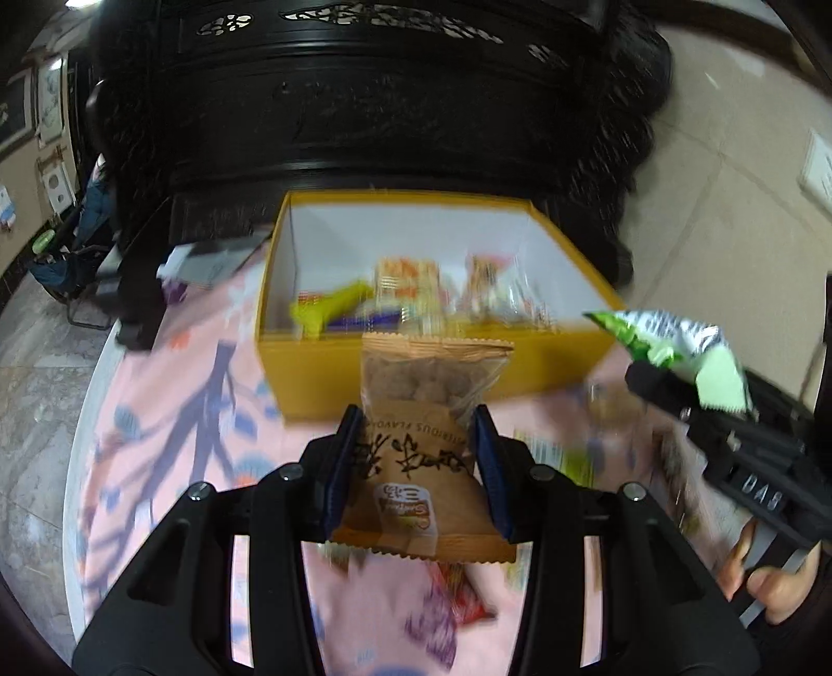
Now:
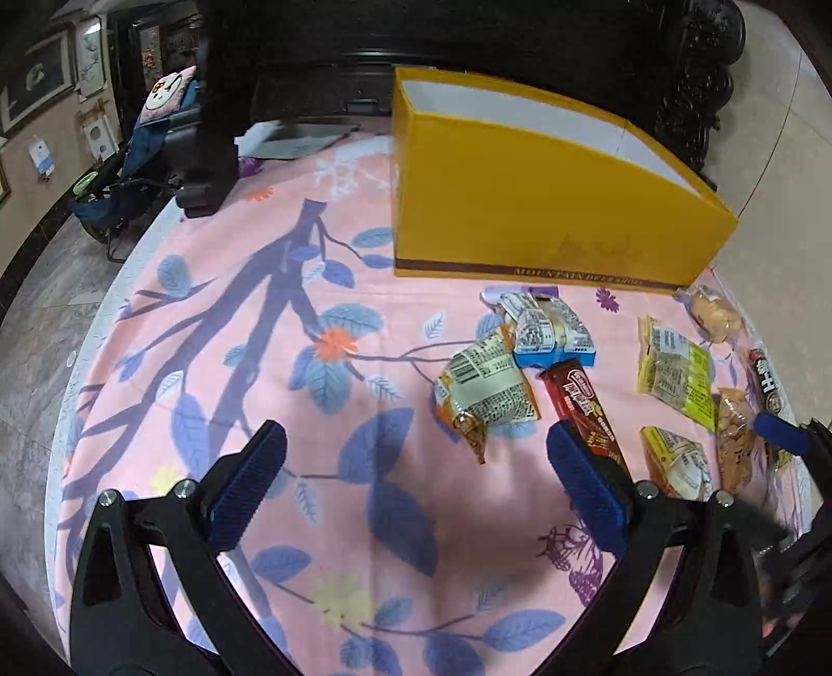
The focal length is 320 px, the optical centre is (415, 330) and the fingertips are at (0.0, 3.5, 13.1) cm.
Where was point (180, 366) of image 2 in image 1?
[146, 501]
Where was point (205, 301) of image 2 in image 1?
[153, 451]
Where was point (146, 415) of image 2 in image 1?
[131, 538]
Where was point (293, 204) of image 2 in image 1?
[207, 351]
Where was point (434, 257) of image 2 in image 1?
[311, 414]
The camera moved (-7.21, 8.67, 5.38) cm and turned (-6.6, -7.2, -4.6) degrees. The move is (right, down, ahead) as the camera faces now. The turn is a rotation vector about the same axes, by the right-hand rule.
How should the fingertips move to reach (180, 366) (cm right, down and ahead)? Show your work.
In image 1: (146, 501)
Lens distortion: too large to triangulate
Depth: about 16.7 cm
Right of the camera: about -15.4 cm
Down from the camera: about 2.3 cm
Offset = (right, down, depth) - fingertips = (-15.4, 2.3, 16.7) - (0.0, 3.5, 13.1) = (-15.4, -1.2, 3.6) cm
Is that point where the fingertips would close? no
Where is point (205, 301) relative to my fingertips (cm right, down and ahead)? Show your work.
In image 1: (153, 451)
Lens distortion: too large to triangulate
Depth: about 19.6 cm
Right of the camera: about -15.3 cm
Down from the camera: about -2.1 cm
Offset = (right, down, depth) - fingertips = (-15.3, -2.1, 19.6) - (0.0, 3.5, 13.1) = (-15.3, -5.6, 6.5) cm
Is that point where the fingertips would close? no
